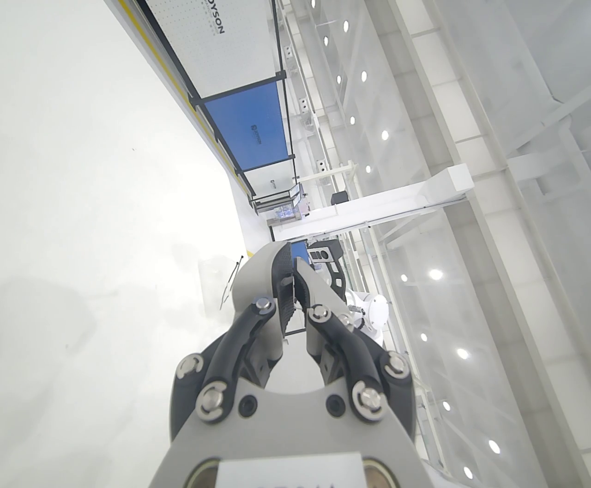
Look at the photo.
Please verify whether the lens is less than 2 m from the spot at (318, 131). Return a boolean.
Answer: false
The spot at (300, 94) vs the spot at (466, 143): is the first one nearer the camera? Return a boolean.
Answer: false
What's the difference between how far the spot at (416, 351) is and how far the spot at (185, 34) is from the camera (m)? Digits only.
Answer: 2.49
